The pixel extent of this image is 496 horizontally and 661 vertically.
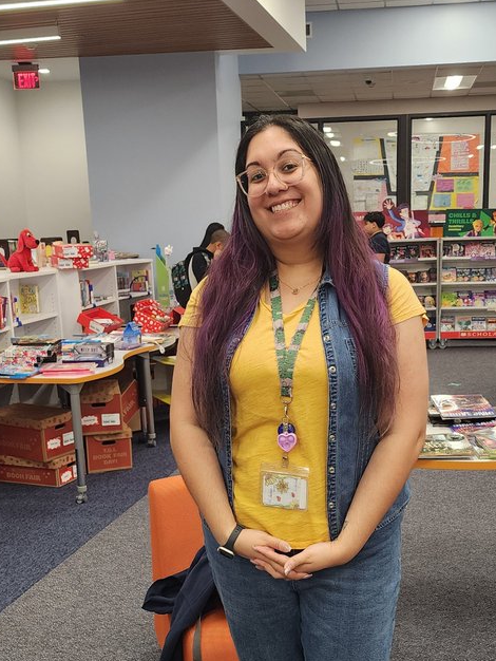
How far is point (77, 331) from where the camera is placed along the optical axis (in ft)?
22.4

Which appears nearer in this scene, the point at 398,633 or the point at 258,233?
the point at 258,233

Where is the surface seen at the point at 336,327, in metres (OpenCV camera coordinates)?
(0.16, 0.00, 1.49)

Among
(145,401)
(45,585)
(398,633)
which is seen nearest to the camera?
(398,633)

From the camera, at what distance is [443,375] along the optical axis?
8920mm

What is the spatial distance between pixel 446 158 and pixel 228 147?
17.8 feet

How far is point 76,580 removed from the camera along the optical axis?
12.2 ft

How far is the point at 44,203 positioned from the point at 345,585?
1197 cm

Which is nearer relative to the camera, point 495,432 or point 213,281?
point 213,281

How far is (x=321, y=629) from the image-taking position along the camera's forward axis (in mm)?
1501

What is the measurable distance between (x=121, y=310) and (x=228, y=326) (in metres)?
6.80

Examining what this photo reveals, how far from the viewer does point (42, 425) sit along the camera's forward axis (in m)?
5.14

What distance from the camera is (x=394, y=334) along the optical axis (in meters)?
1.51

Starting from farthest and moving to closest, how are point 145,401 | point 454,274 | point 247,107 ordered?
point 247,107
point 454,274
point 145,401

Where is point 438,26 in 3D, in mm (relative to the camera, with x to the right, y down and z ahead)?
(2233, -3497, 10114)

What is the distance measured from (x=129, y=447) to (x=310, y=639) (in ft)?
14.1

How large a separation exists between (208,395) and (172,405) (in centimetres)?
11

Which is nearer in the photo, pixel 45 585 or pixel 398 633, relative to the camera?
pixel 398 633

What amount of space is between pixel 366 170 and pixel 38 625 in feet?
38.6

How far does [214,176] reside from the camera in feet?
29.5

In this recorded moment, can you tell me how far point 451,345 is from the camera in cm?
1152

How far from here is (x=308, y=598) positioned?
1513mm

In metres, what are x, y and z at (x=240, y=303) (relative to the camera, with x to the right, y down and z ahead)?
(-0.01, -0.05, 1.57)
